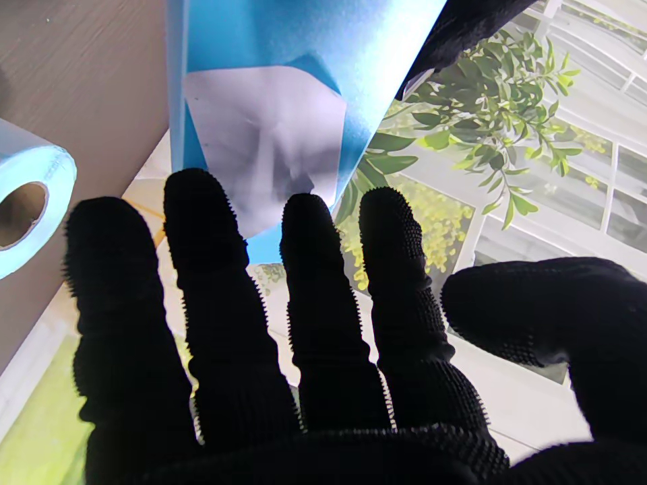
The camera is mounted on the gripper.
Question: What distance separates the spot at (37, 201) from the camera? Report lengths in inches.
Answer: ~8.3 in.

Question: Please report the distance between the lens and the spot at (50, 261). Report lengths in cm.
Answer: ~38.2 cm.

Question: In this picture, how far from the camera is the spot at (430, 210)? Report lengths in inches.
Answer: ~19.4 in.

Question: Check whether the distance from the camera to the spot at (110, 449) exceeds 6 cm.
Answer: Yes.

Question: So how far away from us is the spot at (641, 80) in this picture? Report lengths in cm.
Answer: ~63.1 cm.

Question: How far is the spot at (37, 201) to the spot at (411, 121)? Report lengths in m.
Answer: ~0.451 m.

